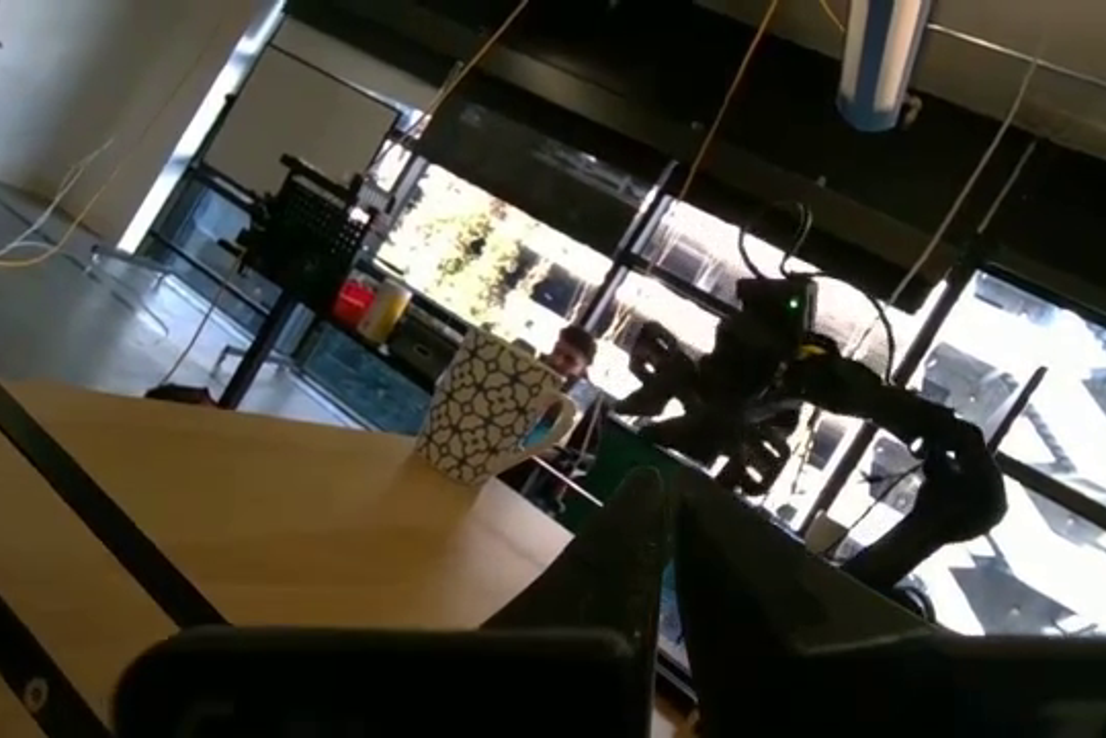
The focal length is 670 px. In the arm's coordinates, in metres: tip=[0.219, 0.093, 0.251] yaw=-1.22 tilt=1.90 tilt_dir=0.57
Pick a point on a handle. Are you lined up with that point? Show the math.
Handle: pixel (549, 398)
Going straight down, the gripper lands: below the image
Offset right in the image ≈ -0.053 m
Offset up in the image ≈ 0.386 m
Image right, in the arm's axes = (cos(yaw), sin(yaw)) = (cos(-1.22), sin(-1.22)) = (0.344, -0.939)
Image up, in the arm's axes = (-sin(yaw), cos(yaw)) = (0.939, 0.344)
Move = offset right * image right + offset up * image up = -0.053 * (0.344, -0.939) + 0.386 * (0.939, 0.344) = (0.344, 0.183) m
New position = tip + move = (0.219, 0.093) + (0.344, 0.183) = (0.563, 0.276) m
Length of the move = sqrt(0.344^2 + 0.183^2) = 0.390 m
Lined up (within 0.02 m)? 0.390 >= 0.02, so no
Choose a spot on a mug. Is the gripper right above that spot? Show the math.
Mug: pixel (496, 388)
Going straight down, the gripper lands: below the image
Offset right in the image ≈ -0.088 m
Offset up in the image ≈ 0.375 m
Image right, in the arm's axes = (cos(yaw), sin(yaw)) = (cos(-1.22), sin(-1.22)) = (0.344, -0.939)
Image up, in the arm's axes = (-sin(yaw), cos(yaw)) = (0.939, 0.344)
Move = offset right * image right + offset up * image up = -0.088 * (0.344, -0.939) + 0.375 * (0.939, 0.344) = (0.322, 0.212) m
New position = tip + move = (0.219, 0.093) + (0.322, 0.212) = (0.541, 0.305) m
Length of the move = sqrt(0.322^2 + 0.212^2) = 0.386 m
Lined up (within 0.02 m)? 0.386 >= 0.02, so no
